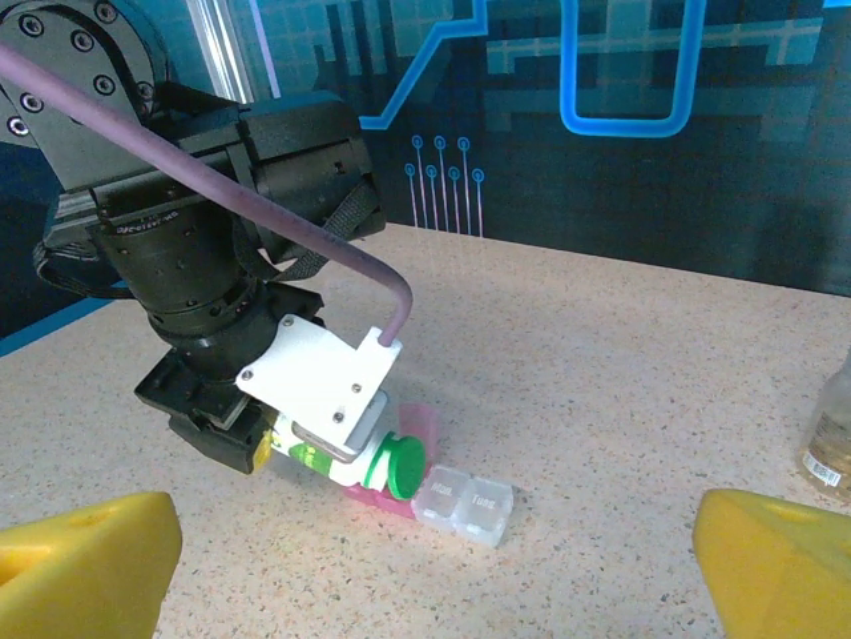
Input: Project the fingertip-to-bottle at <826, 455> vector onto the approach axis: how long is it? Roughly is fine.
Output: 18 centimeters
